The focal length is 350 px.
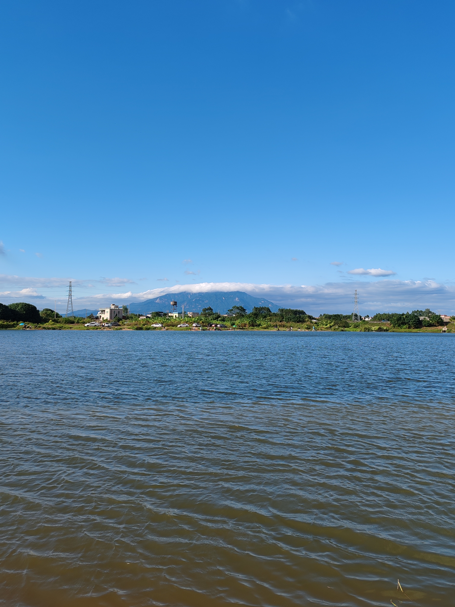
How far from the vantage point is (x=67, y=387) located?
75.3ft

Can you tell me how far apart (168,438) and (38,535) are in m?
6.22

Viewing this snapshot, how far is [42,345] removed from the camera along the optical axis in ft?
201

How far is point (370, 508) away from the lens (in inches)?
327

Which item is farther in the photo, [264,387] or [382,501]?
[264,387]

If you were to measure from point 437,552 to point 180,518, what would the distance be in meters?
5.12

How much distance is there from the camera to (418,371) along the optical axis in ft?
111

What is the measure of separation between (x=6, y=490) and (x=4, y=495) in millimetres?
310

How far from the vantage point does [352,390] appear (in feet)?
77.0

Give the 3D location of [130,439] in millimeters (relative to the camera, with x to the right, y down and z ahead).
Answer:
(-3526, 4961, 12898)

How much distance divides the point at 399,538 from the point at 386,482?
8.64 ft

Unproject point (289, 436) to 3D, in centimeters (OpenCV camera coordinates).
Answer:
(237, 509, 1354)

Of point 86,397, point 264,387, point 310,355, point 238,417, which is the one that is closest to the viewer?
point 238,417

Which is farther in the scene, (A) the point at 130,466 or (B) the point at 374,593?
(A) the point at 130,466

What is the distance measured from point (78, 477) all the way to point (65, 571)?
380 centimetres

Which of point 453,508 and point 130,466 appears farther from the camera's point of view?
point 130,466

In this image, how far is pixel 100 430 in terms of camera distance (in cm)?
1383

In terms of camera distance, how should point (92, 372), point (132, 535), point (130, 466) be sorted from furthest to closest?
point (92, 372) → point (130, 466) → point (132, 535)

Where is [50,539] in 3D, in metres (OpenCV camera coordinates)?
(-3.45, 4.61, 6.89)

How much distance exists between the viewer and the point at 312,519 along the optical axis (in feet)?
25.7

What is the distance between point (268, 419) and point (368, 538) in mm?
8810

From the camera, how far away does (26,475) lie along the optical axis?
32.1 ft

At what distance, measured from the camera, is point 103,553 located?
653 cm
